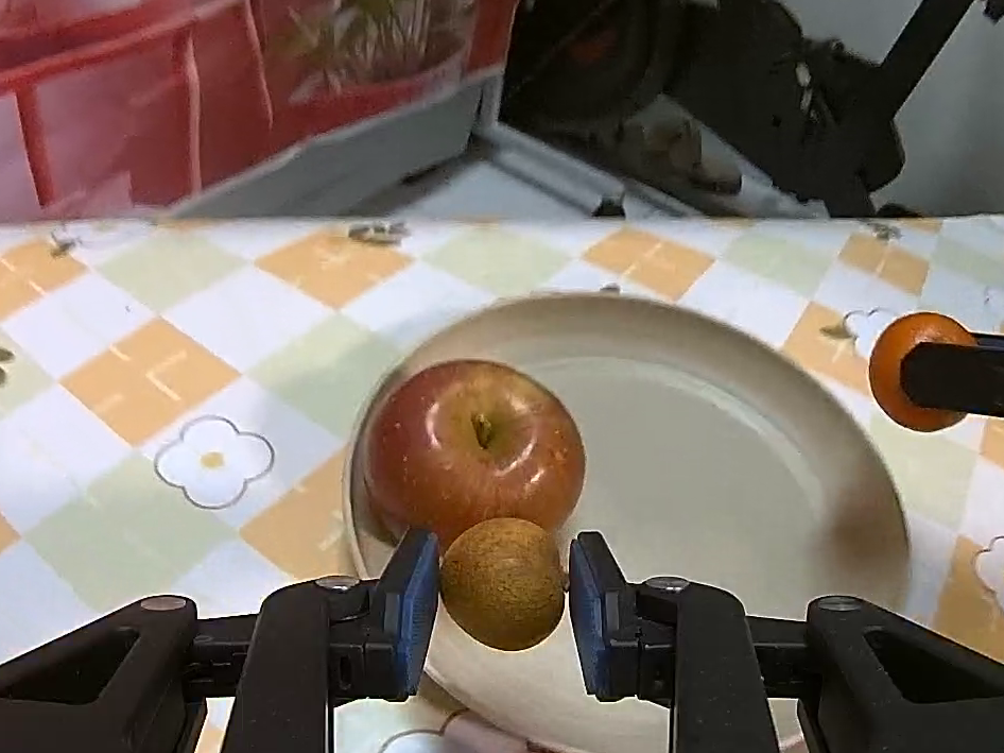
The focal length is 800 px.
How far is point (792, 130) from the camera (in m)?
1.13
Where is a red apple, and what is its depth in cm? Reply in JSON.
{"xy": [464, 446], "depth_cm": 22.1}
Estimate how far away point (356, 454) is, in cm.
25.2
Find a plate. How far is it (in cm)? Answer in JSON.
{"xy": [724, 465], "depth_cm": 29.6}
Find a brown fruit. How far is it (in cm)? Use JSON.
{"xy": [500, 580], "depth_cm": 14.9}
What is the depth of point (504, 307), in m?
0.31
